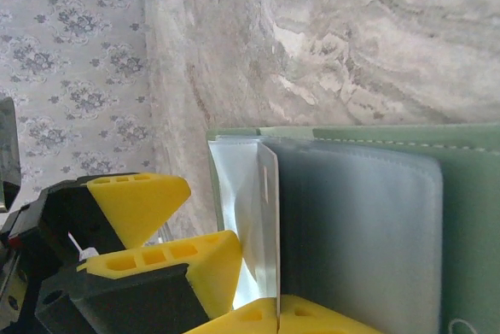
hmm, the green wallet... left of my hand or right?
Right
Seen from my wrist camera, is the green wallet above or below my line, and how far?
0.039m up
